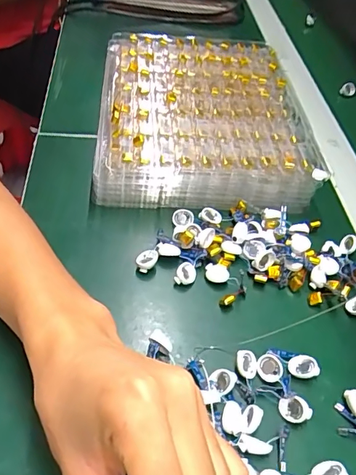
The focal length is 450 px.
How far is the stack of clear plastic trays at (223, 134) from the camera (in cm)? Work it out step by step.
Endpoints: (93, 162), (325, 162)
Physical size: about 24.2 cm
Apparent size = 325 - 93 = 232 px
Depth = focal length * physical size / apparent size = 450 * 24.2 / 232 = 46.9 cm
